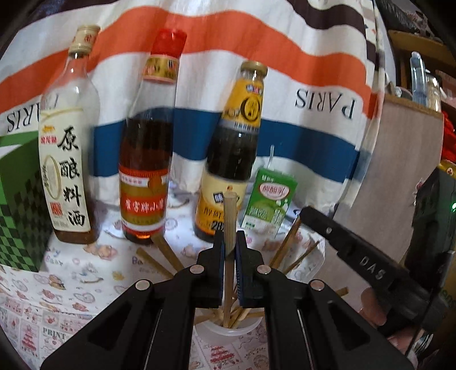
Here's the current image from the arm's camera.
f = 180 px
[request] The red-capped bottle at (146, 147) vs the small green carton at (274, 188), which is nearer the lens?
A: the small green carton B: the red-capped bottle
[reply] B
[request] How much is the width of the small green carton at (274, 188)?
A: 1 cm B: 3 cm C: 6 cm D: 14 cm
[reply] C
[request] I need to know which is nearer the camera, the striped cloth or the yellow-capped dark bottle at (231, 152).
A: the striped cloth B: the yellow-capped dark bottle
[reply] B
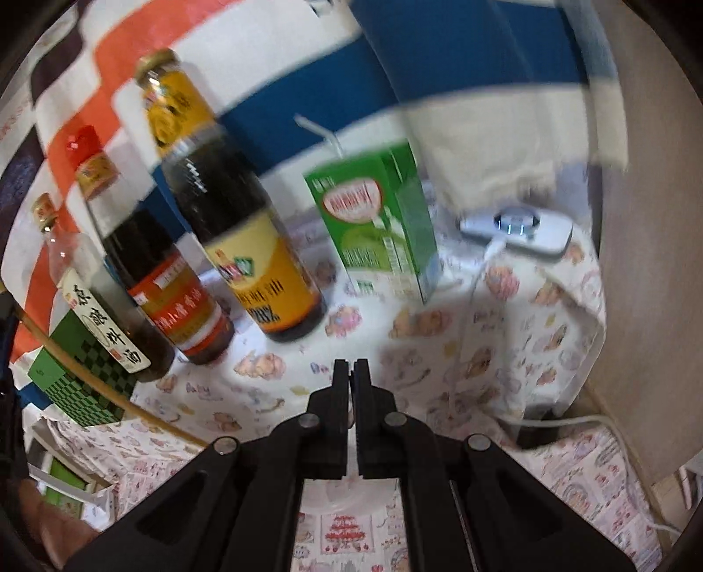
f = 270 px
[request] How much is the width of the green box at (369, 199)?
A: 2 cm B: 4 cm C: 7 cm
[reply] C
